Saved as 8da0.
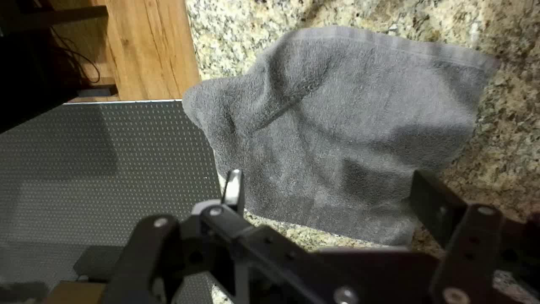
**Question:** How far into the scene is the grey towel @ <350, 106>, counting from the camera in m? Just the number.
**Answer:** 0.37

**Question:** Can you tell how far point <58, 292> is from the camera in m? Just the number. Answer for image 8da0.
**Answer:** 1.94

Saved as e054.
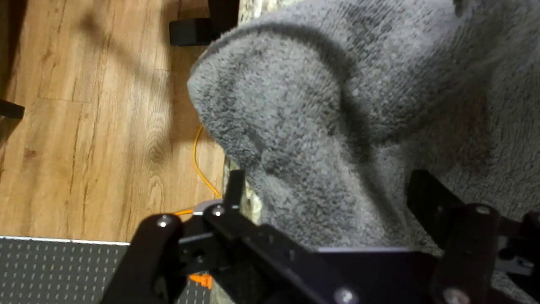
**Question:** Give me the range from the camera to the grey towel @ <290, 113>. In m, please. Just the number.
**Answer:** 0.14

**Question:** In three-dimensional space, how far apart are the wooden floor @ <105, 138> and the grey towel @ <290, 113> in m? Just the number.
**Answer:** 1.01

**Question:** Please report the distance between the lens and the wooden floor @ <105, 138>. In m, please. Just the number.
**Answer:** 0.99

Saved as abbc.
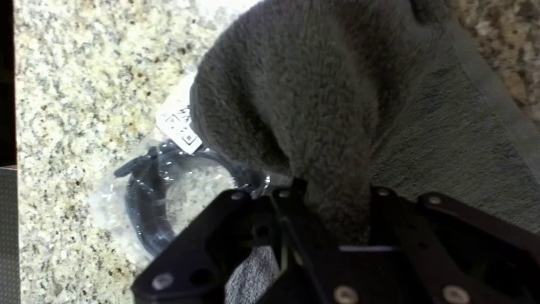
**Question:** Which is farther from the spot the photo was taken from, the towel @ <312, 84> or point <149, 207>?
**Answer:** point <149, 207>

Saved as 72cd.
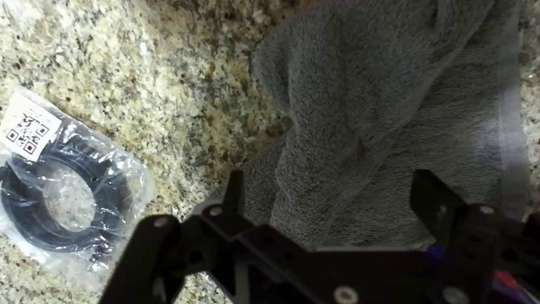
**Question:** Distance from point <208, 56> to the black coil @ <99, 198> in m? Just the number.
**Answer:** 0.18

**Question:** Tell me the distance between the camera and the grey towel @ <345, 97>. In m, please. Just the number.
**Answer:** 0.22

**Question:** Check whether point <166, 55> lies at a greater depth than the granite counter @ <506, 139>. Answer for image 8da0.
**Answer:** Yes.

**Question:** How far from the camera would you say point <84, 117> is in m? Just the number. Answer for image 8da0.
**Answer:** 1.45

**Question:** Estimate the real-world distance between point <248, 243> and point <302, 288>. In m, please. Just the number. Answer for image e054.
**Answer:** 0.02

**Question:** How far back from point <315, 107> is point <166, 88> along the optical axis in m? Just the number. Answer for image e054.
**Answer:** 0.89

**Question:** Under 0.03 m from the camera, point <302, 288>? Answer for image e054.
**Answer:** No.

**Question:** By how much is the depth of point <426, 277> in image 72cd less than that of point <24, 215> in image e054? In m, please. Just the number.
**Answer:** 0.85

